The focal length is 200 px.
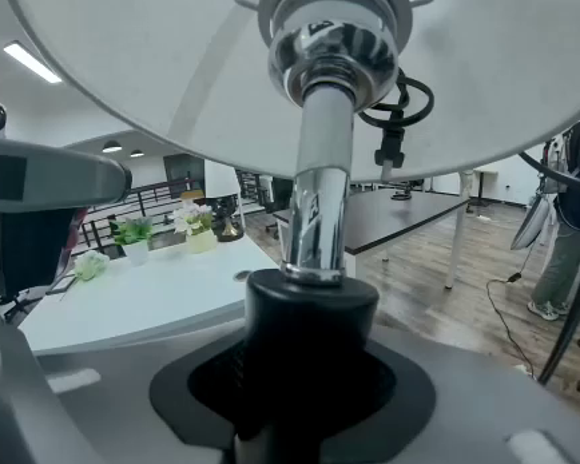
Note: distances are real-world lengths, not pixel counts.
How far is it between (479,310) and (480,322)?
124 mm

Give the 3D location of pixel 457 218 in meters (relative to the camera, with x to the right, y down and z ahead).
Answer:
(1.199, -0.083, 1.182)

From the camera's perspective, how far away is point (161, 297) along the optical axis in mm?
528

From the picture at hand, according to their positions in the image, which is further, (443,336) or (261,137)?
(443,336)

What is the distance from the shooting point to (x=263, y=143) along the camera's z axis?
135mm

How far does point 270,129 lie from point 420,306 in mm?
1618

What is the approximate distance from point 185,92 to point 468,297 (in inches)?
74.68

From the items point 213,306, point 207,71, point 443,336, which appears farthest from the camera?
point 443,336

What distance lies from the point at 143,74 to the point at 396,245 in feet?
8.274

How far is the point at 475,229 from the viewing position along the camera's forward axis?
7.086 ft

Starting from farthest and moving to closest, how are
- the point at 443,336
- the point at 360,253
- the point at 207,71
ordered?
the point at 443,336
the point at 360,253
the point at 207,71

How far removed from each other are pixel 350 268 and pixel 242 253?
413 mm

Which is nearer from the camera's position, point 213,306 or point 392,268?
point 213,306

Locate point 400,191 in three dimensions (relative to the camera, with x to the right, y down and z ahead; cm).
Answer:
(87.9, -31.6, 146.1)

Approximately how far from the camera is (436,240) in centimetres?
211.6

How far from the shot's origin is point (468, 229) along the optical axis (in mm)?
2195

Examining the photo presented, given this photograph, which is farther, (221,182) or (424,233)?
(424,233)

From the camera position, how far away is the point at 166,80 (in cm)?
9.7

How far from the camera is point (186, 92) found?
0.347ft

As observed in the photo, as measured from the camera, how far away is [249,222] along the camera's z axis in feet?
12.102

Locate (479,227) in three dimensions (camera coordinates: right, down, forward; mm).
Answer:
(2641, -23, 2176)

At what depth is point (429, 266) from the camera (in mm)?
1676

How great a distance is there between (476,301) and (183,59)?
190.4 cm
